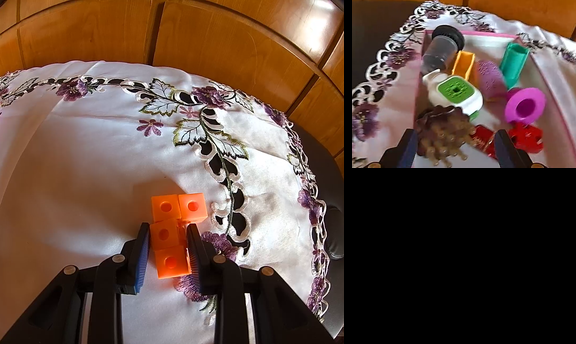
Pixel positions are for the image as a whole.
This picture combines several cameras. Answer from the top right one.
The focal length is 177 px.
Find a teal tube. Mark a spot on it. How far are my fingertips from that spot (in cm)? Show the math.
Where the fingertips would meet: at (454, 132), depth ≈ 13.1 cm
Teal tube: at (514, 65), depth ≈ 25.5 cm
Ahead = object depth - fingertip depth = 25.5 - 13.1 = 12.4 cm
Right of the fingertips ≈ 8.9 cm
Down from the fingertips ≈ -6.6 cm
Total distance = sqrt(ahead^2 + right^2 + down^2) = sqrt(12.4^2 + 8.9^2 + (-6.6)^2) = 16.6 cm
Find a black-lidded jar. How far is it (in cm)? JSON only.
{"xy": [445, 46], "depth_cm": 25.6}
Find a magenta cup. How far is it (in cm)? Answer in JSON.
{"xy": [525, 105], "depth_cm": 21.5}
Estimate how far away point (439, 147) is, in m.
0.15
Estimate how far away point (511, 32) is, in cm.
40.0
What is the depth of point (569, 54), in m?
0.38
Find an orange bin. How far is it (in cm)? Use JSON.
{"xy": [464, 65], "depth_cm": 26.0}
